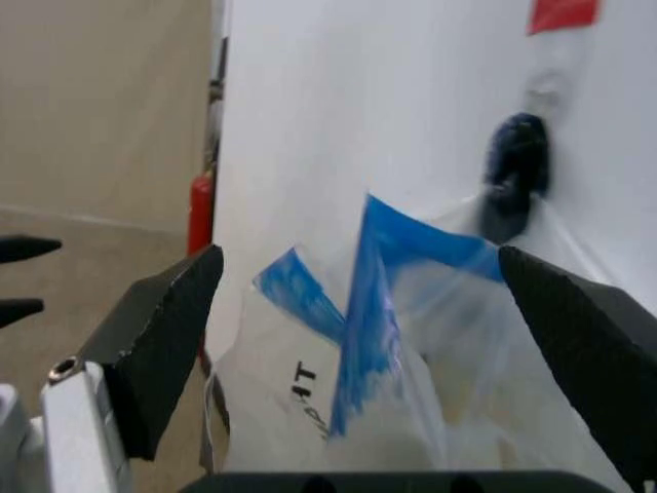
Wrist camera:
depth order point (210, 222) vs point (591, 103) - farther: Point (210, 222)
viewer distance to point (199, 150): 1.944 meters
distance camera to point (33, 111): 1.602 meters
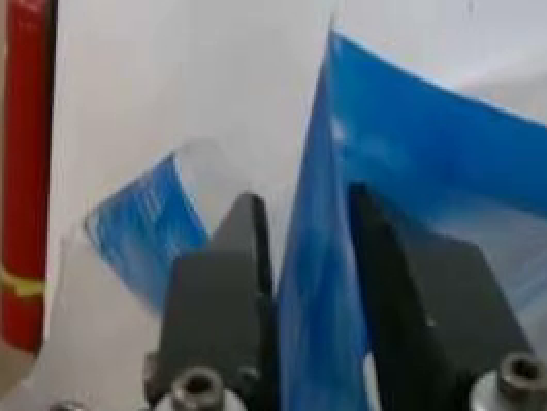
depth order point (378, 38) vs point (228, 27) - farther: Point (228, 27)
viewer distance to point (238, 100): 0.506 meters
distance camera to point (102, 172): 0.752 meters
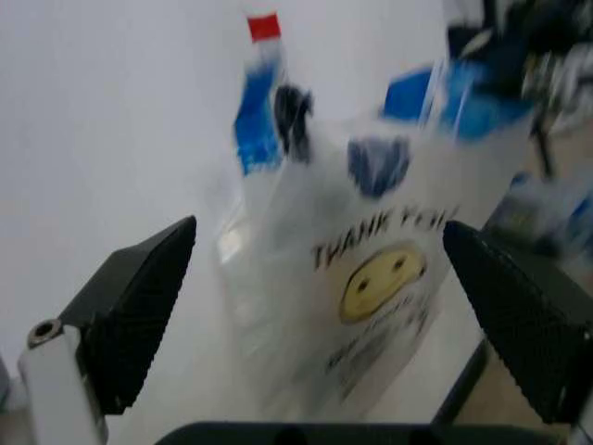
depth order point (182, 79) vs point (476, 119) - farther: Point (182, 79)
viewer distance to point (280, 47): 0.417 meters
distance camera to point (165, 48): 0.328 meters
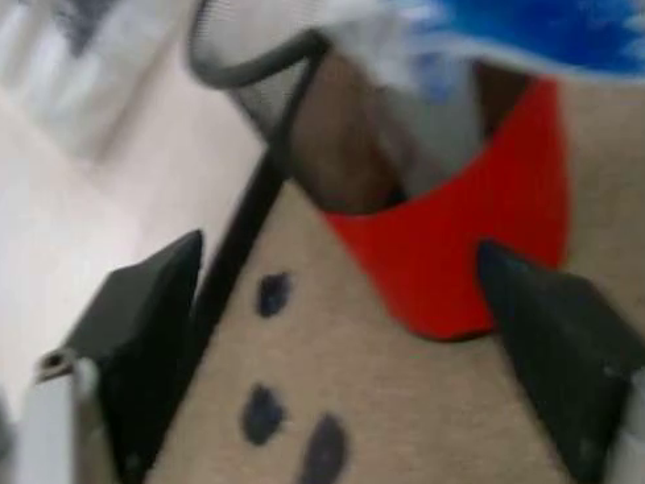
depth order point (90, 112) vs point (239, 363) - farther: Point (239, 363)
viewer distance to point (347, 128): 0.242 meters
distance camera to point (85, 189): 0.434 meters
